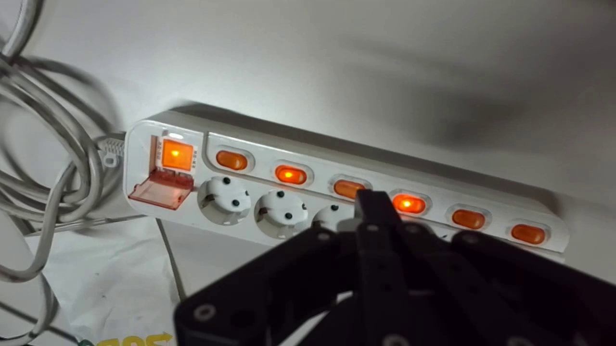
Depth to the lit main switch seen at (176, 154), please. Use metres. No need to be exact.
It's roughly 0.25 metres from the lens.
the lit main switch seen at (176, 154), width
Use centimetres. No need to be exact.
About 2 centimetres, judging by the image.
